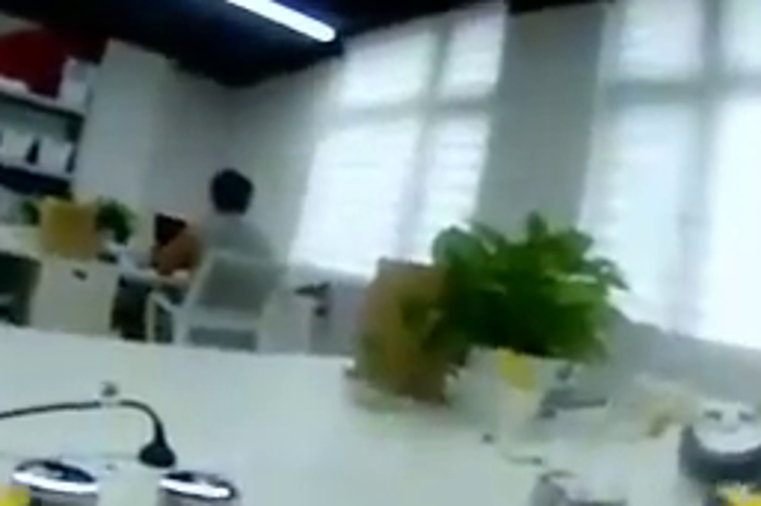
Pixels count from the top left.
Tell me how wide the potted plant at (516, 315) is.
[1] 0.15 m
[2] 0.33 m
[2]
Where along the depth axis is the potted plant at (516, 315), counting from the camera?
[1] 0.51 m
[2] 0.71 m
[3] 1.00 m
[4] 1.41 m
[3]
